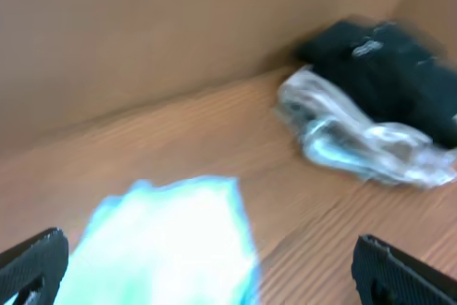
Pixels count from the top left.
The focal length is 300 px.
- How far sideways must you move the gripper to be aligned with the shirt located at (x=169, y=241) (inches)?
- Just about 1.9 in left.
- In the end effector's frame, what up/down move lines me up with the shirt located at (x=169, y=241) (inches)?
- It's 7.3 in down.
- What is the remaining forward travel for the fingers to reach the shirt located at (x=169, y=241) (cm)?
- Roughly 18.7 cm.
